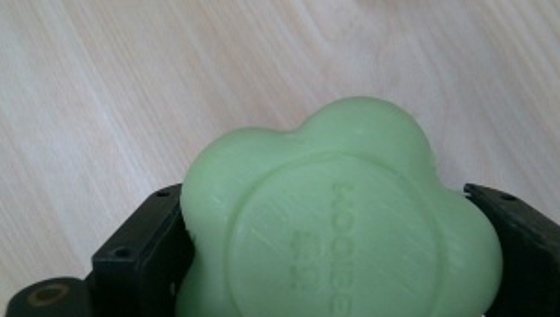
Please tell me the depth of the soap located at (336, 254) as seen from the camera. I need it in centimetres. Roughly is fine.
About 7 cm.
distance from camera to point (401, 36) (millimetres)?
I'd say 154 mm.
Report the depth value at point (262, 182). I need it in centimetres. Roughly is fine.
Approximately 7 cm.
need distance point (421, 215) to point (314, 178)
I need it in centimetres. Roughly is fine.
Somewhere around 2 cm.
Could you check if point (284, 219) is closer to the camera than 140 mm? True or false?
True
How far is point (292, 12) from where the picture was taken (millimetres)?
Depth: 157 mm.
